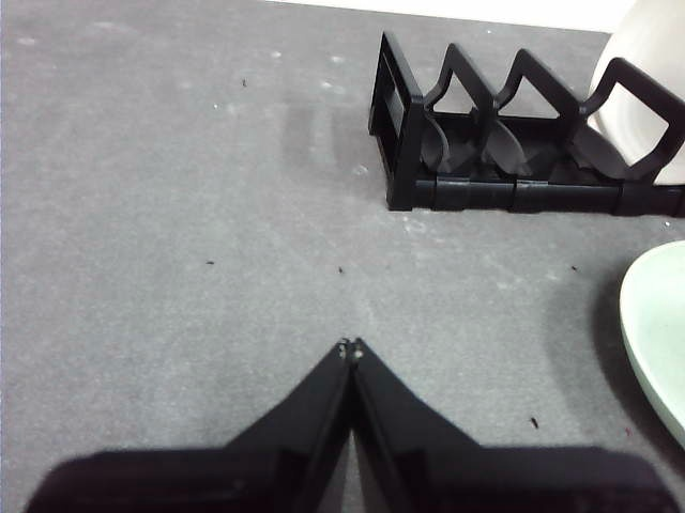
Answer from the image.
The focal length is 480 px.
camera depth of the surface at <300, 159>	352 mm
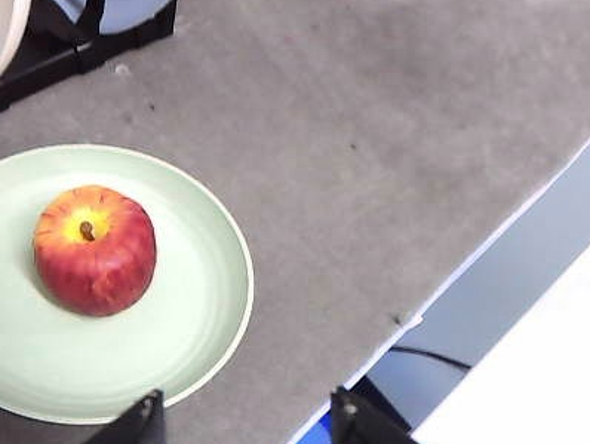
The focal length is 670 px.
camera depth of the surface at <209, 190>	484 mm
